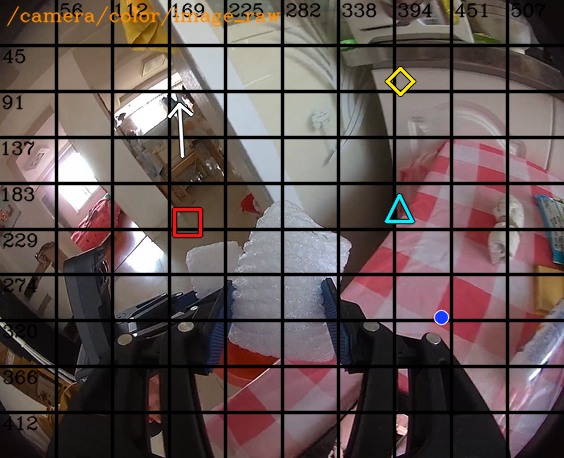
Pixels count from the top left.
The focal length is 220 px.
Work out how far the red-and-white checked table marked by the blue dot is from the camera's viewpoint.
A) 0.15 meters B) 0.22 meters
A
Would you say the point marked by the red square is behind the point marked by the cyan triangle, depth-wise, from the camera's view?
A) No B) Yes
B
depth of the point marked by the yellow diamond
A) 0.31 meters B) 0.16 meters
A
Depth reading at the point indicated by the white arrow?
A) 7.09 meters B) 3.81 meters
B
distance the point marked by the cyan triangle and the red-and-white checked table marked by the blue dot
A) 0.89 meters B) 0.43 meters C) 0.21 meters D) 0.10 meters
B
